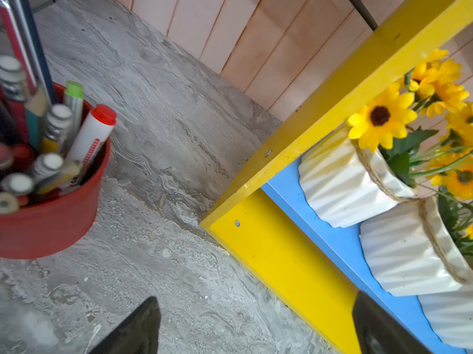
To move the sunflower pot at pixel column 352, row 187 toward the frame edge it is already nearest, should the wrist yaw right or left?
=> left
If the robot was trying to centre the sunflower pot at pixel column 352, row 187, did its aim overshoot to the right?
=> no
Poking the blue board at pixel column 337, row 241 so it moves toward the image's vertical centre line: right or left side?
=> right
